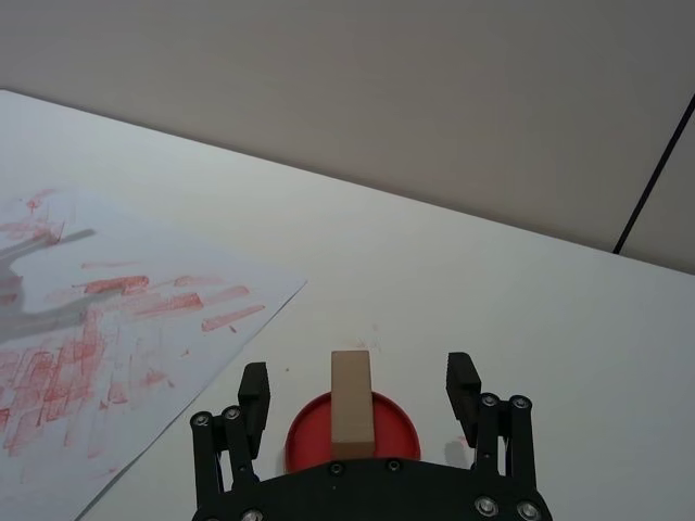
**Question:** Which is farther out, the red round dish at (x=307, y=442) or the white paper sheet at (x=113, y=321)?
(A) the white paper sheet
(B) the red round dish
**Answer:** A

